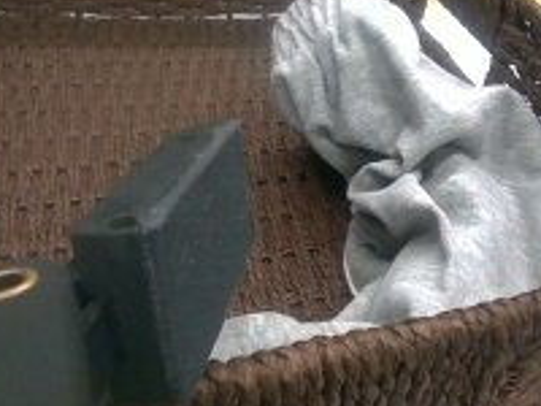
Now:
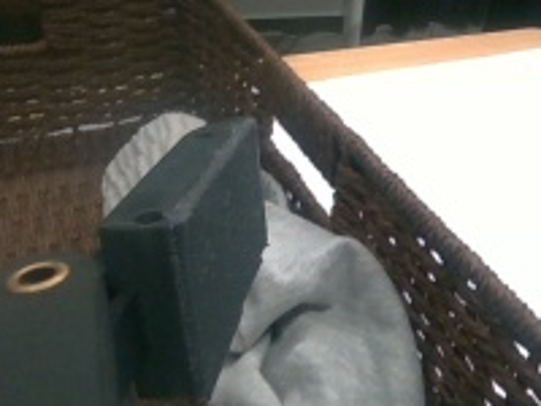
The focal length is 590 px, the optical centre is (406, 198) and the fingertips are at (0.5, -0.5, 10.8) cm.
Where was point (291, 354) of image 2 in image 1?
[445, 183]
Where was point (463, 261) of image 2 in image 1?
out of view
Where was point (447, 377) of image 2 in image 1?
out of view
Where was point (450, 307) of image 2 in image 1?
out of view
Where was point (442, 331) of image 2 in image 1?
out of view
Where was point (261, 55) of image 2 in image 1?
out of view
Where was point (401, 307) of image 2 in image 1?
out of view
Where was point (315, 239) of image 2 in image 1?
[474, 87]
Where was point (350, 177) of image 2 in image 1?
[514, 35]
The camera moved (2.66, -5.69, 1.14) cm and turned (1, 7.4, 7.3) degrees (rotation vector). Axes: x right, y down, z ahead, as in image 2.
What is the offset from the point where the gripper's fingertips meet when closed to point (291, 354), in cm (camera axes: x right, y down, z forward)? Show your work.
Same point in image 1: (445, 183)
Lens distortion: small
Corrected for the turn = (445, 183) rotated by (-1, -7.4, -7.3) degrees = (367, 193)
Shift in y = 193 − 354 = -161 px
Pixels from centre = 193 − 198 = -5 px
Depth = (focal length × move down − pixels from centre × move ahead) / shift = (590 × (-5.69) − (-5) × 1.14) / (-161) = (-3357.1 − (-5.7)) / (-161) = -3351.4 / (-161) = 20.8 cm
Right of the camera = (x − centre x) × depth / focal length = (291 − 406) × 20.8 / 590 = -4.1 cm
Down from the camera = (y − centre y) × depth / focal length = (354 − 198) × 20.8 / 590 = 5.5 cm
From the fingertips = (right, down, depth) − fingertips = (-4.1, 5.5, 20.8) − (0.5, -0.5, 10.8) = (-4.6, 6.0, 10.0) cm
Would the fingertips close on that exact spot? no
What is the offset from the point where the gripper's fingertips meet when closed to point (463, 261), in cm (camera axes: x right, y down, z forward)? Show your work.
Same point in image 1: out of view, so can't triangulate
Depth by eye ≈ 18.4 cm
Right of the camera = (x − centre x) × depth / focal length = (463 − 406) × 18.4 / 590 = 1.8 cm
Down from the camera = (y − centre y) × depth / focal length = (261 − 198) × 18.4 / 590 = 2.0 cm
From the fingertips = (right, down, depth) − fingertips = (1.8, 2.0, 18.4) − (0.5, -0.5, 10.8) = (1.3, 2.5, 7.6) cm
Would the fingertips close on that exact spot? no
